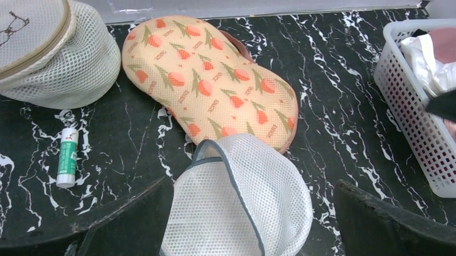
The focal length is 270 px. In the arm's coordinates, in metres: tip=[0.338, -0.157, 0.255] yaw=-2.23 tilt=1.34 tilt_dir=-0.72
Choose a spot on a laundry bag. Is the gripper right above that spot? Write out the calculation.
Laundry bag: at (240, 221)
Spot straight below the gripper: (214, 243)
Offset right in the image ≈ 0.030 m
Offset up in the image ≈ 0.026 m
Image right, in the arm's axes = (cos(yaw), sin(yaw)) = (cos(-2.23), sin(-2.23)) = (-0.612, -0.790)
Image up, in the arm's axes = (-sin(yaw), cos(yaw)) = (0.790, -0.612)
Move = offset right * image right + offset up * image up = 0.030 * (-0.612, -0.790) + 0.026 * (0.790, -0.612) = (0.002, -0.040) m
New position = tip + move = (0.338, -0.157) + (0.002, -0.040) = (0.340, -0.197) m
Length of the move = sqrt(0.002^2 + (-0.040)^2) = 0.040 m
Lined up (within 0.02 m)? 0.040 >= 0.02, so no
